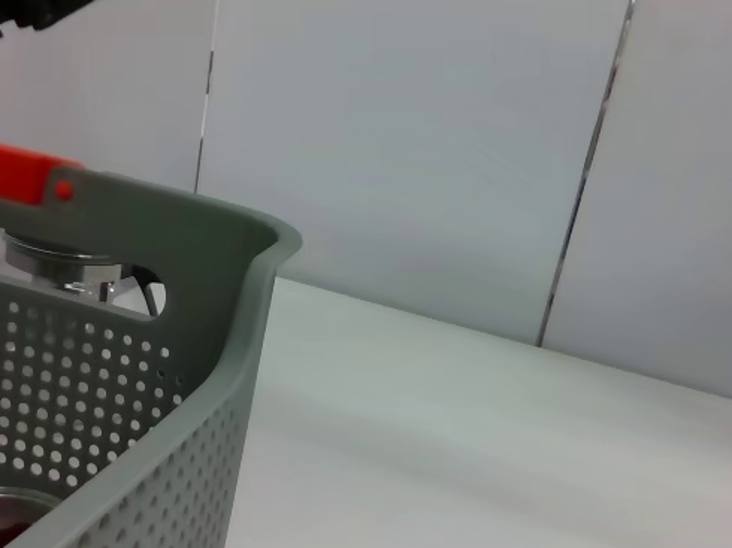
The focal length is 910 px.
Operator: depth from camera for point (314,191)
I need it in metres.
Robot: 0.925 meters
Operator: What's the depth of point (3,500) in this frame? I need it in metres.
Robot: 0.400 meters
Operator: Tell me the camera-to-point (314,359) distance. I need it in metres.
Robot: 0.751 meters
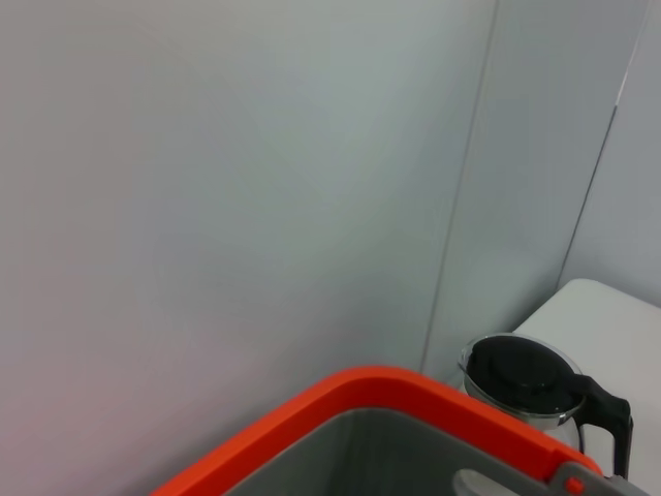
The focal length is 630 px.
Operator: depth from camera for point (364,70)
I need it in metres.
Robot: 0.311 meters
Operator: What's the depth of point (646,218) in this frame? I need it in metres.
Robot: 0.742 meters
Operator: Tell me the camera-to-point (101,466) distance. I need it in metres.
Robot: 0.283 meters
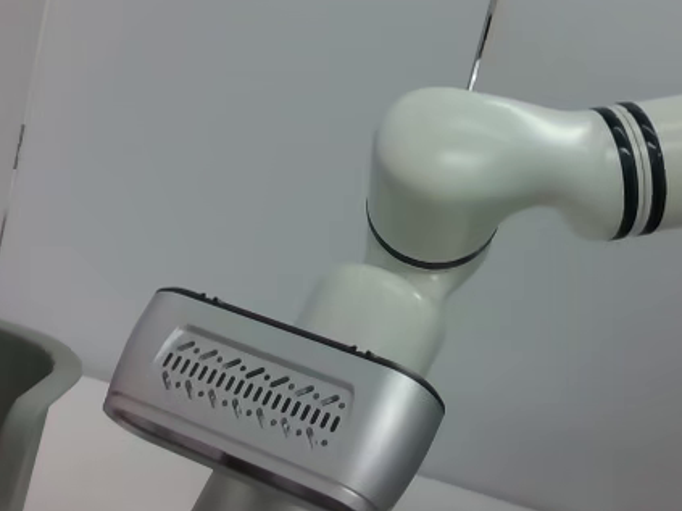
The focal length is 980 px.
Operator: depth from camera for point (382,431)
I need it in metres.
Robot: 0.359 meters
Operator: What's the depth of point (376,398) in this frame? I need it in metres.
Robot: 0.362 meters
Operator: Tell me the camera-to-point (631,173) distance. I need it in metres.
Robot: 0.415 meters
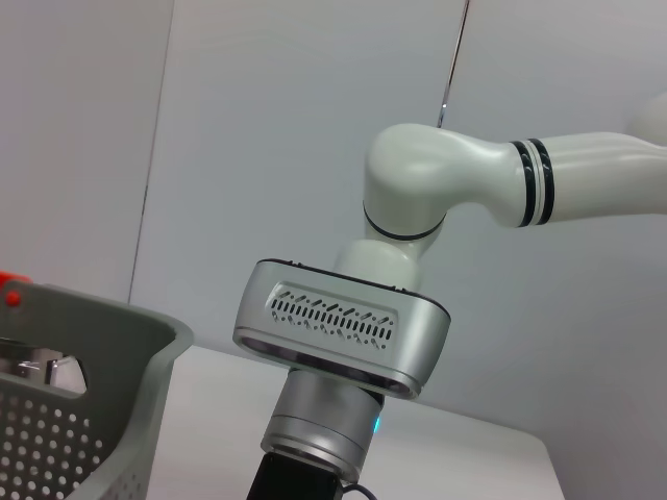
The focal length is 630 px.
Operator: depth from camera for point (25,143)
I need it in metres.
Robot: 0.654 meters
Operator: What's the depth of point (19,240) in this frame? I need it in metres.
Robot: 0.689 meters
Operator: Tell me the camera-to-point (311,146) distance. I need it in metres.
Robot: 0.861 meters
